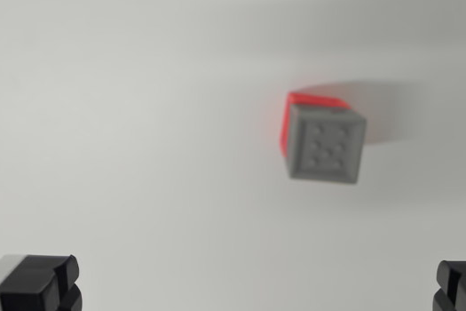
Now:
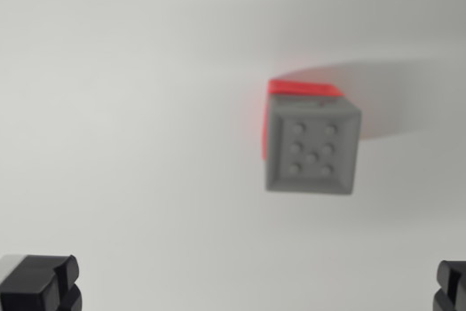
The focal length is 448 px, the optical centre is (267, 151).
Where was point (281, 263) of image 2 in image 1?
[291, 247]
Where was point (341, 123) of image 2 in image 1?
[350, 127]
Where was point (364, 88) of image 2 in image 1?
[367, 102]
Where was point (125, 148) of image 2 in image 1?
[166, 143]
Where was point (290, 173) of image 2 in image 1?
[309, 165]
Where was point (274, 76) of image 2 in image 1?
[293, 89]
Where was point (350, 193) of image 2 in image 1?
[355, 182]
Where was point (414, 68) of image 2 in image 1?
[408, 88]
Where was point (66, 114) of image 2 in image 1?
[119, 112]
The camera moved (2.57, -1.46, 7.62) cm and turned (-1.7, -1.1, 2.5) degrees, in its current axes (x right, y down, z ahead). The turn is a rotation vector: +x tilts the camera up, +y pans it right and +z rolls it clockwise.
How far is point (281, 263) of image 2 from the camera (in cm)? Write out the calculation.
In image 1: (291, 247)
Lens distortion: small
With the camera's turn undone = (291, 247) rotated by (1.7, 1.1, -2.5) degrees = (303, 232)
Shift in y = 232 - 263 = -31 px
Pixels from centre = 232 - 151 = 81 px
Depth = (focal length * move down - pixels from centre * move ahead) / shift = (448 * (-1.46) - 81 * 7.62) / (-31) = (-654.08 - 617.22) / (-31) = -1271.3 / (-31) = 41.0 cm
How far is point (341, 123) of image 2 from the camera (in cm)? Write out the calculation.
In image 1: (350, 127)
Lens distortion: small
With the camera's turn undone = (350, 127) rotated by (1.7, 1.1, -2.5) degrees = (358, 110)
Shift in x = 358 - 341 = 17 px
Pixels from centre = 358 - 267 = 91 px
Depth = (focal length * move right - pixels from centre * move ahead) / shift = (448 * 2.57 - 91 * 7.62) / 17 = (1151.36 - 693.42) / 17 = 457.94 / 17 = 26.9 cm
